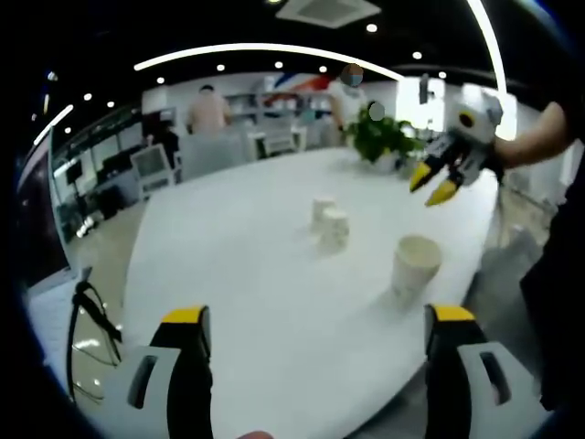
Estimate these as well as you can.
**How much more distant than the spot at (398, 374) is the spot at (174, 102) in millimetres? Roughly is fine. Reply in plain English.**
Compared with the spot at (398, 374), the spot at (174, 102) is farther from the lens by 2900 millimeters.

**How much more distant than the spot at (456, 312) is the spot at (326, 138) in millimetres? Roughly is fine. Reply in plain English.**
Compared with the spot at (456, 312), the spot at (326, 138) is farther from the lens by 2878 millimeters.

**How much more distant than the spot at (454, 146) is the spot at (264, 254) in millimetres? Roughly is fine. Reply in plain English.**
Compared with the spot at (454, 146), the spot at (264, 254) is farther from the lens by 190 millimeters.

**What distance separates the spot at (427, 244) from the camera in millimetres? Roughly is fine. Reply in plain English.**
Relative to the camera, the spot at (427, 244) sits at a depth of 257 millimeters.

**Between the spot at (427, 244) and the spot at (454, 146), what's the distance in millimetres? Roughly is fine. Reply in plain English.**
The spot at (454, 146) lies at a distance from the spot at (427, 244) of about 160 millimeters.

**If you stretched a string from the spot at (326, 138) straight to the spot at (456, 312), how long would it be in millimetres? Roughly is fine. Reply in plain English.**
The spot at (456, 312) lies at a distance from the spot at (326, 138) of about 3226 millimeters.

